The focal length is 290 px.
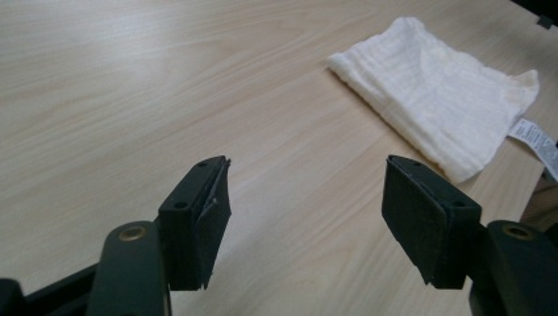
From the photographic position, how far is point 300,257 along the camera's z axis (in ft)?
0.51

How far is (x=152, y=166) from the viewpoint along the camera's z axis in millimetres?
166

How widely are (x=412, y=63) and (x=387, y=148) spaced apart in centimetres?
8.5

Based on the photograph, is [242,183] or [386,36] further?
[386,36]

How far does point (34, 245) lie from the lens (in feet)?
0.43

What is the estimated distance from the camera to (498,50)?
35.9cm

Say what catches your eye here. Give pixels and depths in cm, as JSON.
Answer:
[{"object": "cloth", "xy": [440, 92], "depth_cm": 24.2}]

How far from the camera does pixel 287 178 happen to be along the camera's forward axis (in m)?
0.18

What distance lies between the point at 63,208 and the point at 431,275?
0.16 meters

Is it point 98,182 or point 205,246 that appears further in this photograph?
point 98,182

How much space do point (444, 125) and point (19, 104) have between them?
28.4 cm

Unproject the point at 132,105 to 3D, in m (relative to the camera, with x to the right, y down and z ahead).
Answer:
(-0.096, -0.034, 0.186)

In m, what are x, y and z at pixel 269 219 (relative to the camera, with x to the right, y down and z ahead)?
(-0.006, 0.035, 0.165)

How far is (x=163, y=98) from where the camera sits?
195mm

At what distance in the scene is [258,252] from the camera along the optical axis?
6.04 inches

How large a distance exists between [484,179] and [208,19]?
26.8 cm

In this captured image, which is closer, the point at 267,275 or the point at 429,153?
the point at 267,275

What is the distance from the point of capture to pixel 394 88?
0.724 ft
